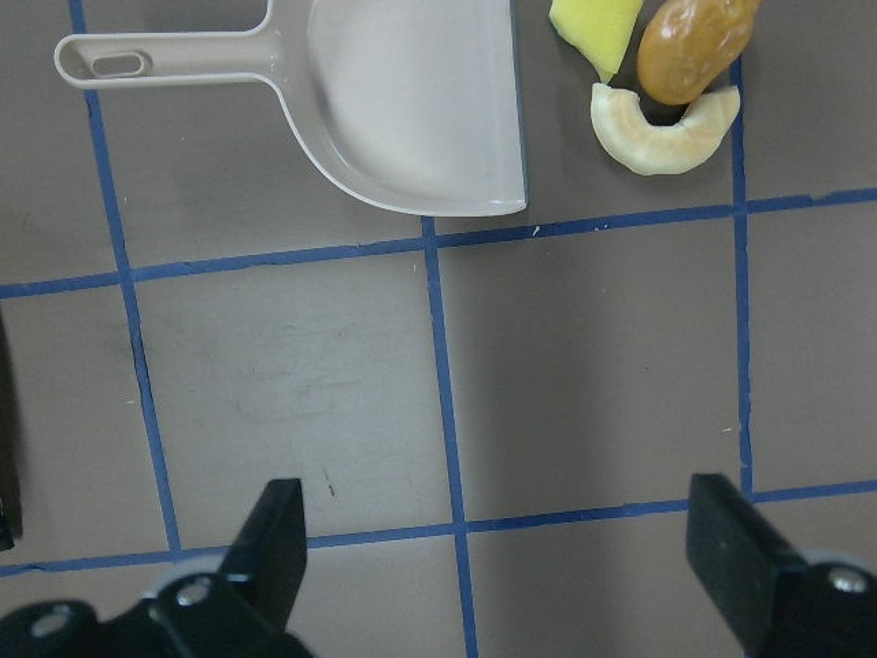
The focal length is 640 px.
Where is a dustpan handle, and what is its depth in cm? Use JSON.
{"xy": [174, 58], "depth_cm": 40.1}
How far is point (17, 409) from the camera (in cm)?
51.4
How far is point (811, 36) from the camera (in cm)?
47.2
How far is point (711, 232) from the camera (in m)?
0.494
